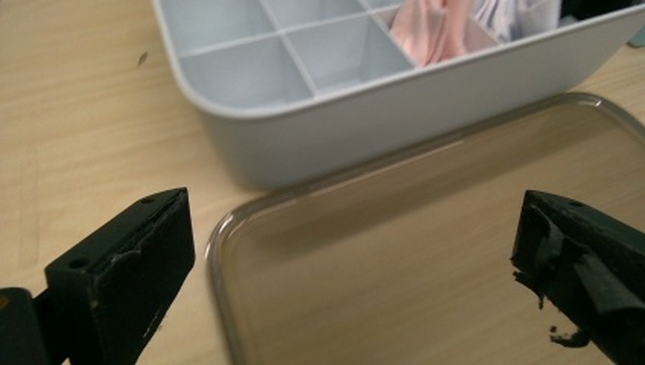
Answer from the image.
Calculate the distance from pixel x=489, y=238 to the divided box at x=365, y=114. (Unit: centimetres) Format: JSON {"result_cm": 10.5}
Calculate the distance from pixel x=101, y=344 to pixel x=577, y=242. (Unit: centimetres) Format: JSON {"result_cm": 9.6}
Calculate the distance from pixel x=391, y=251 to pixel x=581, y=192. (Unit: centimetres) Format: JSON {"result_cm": 13.5}
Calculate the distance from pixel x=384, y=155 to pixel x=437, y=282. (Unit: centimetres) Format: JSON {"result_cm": 8.7}
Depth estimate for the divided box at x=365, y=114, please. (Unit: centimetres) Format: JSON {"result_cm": 17.2}
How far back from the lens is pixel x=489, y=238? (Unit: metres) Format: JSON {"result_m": 0.195}
